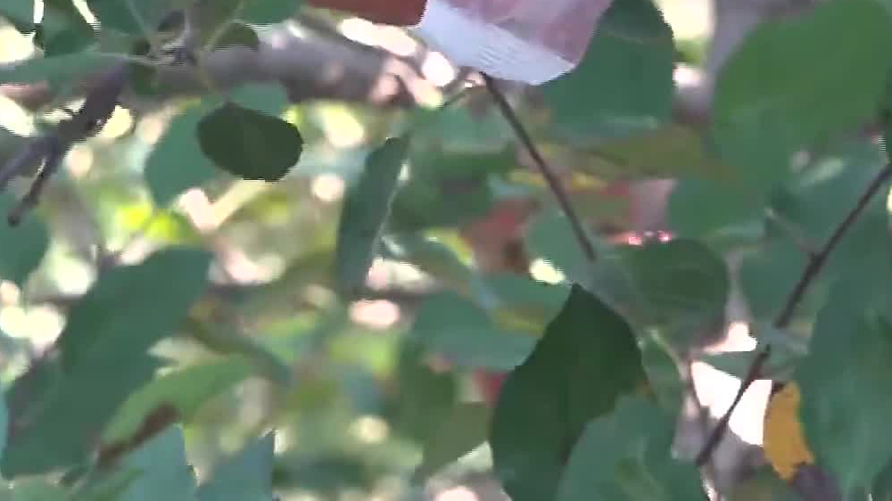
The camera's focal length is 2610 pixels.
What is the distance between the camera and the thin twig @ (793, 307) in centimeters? In this image, the depth of the thin twig @ (793, 307) is roughly 58.1 centimetres.
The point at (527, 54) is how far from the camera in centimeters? The image puts the point at (527, 54) at a depth of 47.6 centimetres.
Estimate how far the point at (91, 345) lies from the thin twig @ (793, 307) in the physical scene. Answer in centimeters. The thin twig @ (793, 307) and the point at (91, 345) sit about 16.9 centimetres from each other.
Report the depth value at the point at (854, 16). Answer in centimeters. From where the picture was taken, the point at (854, 16) is about 54.8 centimetres away.
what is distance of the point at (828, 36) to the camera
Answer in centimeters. The estimated depth of the point at (828, 36) from the camera is 55.2 centimetres.
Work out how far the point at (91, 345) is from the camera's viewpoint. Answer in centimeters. The z-distance from the camera to the point at (91, 345) is 51.7 centimetres.
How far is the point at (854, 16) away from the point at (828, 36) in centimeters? The estimated distance from the point at (828, 36) to the point at (854, 16) is 0.7 centimetres.
